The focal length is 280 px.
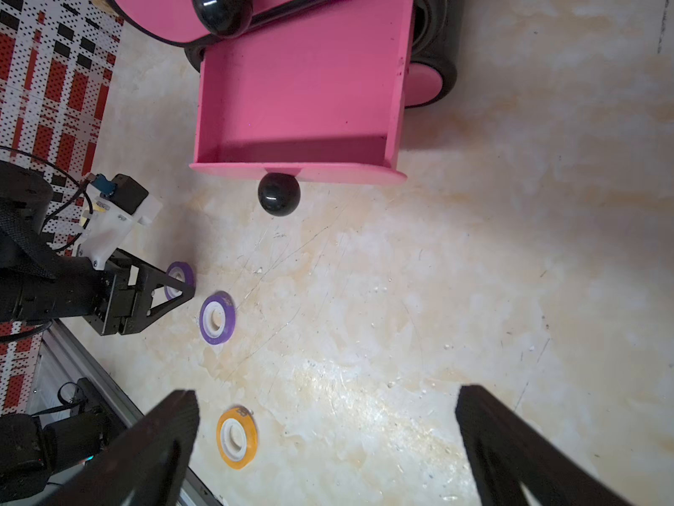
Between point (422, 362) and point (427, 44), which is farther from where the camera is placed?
point (422, 362)

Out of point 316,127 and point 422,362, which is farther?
point 422,362

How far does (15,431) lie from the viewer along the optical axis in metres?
0.342

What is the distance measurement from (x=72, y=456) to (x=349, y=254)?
481mm

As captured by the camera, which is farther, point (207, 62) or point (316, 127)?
point (207, 62)

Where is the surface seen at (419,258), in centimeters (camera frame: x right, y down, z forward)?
(6.8, 0.4, 24.1)

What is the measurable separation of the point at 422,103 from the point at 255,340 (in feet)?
0.903

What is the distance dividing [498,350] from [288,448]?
212 millimetres

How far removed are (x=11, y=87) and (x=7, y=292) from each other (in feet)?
1.562

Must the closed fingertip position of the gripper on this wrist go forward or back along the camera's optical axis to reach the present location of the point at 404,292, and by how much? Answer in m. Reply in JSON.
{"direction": "forward", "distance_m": 0.148}

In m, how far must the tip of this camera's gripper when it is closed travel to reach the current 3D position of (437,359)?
0.158

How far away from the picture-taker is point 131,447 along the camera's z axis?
0.221ft

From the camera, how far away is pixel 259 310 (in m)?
0.314

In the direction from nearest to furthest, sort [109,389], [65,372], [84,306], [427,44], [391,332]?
1. [427,44]
2. [391,332]
3. [84,306]
4. [109,389]
5. [65,372]

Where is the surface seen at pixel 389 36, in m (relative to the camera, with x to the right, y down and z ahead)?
(0.031, -0.122, 0.172)

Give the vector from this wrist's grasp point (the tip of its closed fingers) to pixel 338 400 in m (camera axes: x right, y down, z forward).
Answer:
(0.005, 0.076, 0.165)

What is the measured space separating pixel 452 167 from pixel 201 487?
16.61 inches

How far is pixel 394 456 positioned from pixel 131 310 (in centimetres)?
29.1

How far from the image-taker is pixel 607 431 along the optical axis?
18.2 centimetres

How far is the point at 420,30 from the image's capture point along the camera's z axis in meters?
0.171

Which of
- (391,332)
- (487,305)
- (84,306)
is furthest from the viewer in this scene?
(84,306)

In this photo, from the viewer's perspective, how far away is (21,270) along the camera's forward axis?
0.224 m

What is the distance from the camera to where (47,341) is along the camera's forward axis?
556 millimetres

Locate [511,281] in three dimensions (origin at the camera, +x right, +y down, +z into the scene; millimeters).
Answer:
(124, 19, 211)

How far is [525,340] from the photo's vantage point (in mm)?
204

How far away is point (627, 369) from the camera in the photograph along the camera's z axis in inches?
7.11

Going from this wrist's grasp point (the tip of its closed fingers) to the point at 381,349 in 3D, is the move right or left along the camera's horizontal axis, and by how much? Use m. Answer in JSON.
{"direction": "right", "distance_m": 0.042}
